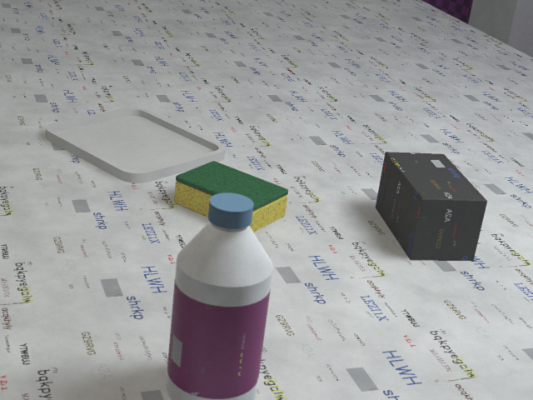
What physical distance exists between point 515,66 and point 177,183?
2.997 feet

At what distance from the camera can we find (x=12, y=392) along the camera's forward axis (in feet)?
2.16

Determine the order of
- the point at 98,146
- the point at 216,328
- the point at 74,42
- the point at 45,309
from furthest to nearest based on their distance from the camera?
the point at 74,42, the point at 98,146, the point at 45,309, the point at 216,328

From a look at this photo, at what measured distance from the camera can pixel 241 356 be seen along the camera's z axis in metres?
0.65

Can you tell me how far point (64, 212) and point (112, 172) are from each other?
0.358ft

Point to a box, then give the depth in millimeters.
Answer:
(430, 207), 895 millimeters

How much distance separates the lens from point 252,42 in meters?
1.60

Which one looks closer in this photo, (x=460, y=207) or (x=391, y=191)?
(x=460, y=207)

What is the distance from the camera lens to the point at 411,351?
30.22 inches

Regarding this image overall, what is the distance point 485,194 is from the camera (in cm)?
109.7

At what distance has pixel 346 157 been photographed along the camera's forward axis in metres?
1.15

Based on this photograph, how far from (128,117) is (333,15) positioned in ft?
2.61

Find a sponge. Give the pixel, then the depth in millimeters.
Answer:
(230, 181), 965 millimeters

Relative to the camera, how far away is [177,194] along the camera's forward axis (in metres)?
0.97

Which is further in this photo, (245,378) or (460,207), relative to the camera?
(460,207)

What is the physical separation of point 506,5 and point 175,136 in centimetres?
204.3

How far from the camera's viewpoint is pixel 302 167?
110.7cm

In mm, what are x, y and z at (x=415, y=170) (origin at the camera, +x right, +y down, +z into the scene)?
(153, -30, 955)

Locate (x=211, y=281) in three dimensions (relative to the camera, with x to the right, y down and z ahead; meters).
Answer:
(-0.036, 0.054, 0.617)
